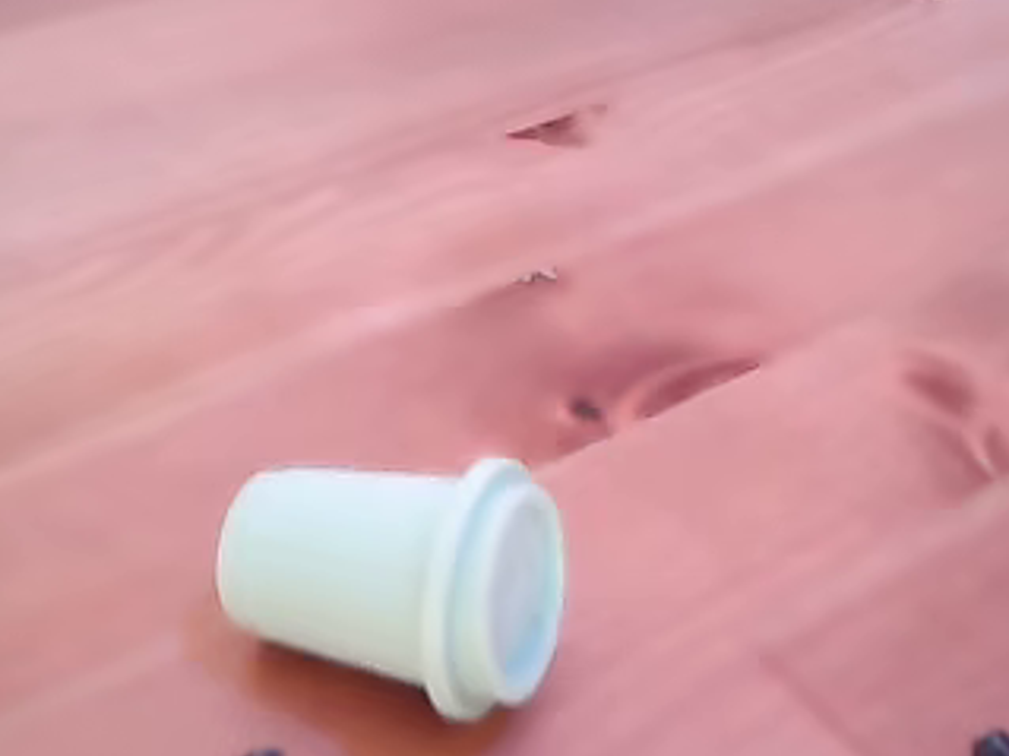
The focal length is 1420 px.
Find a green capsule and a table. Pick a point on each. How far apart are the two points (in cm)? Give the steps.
Green capsule: pixel (403, 583), depth ≈ 19.2 cm
Table: pixel (23, 175), depth ≈ 29.7 cm
Gap across the image ≈ 11.9 cm
Depth gap = 29.7 - 19.2 = 10.5 cm
Total distance = √(gap across the image² + depth gap²) = √(11.9² + 10.5²) = 15.9 cm
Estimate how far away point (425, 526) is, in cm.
19.5
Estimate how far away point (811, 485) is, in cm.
24.9
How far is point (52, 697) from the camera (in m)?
0.206
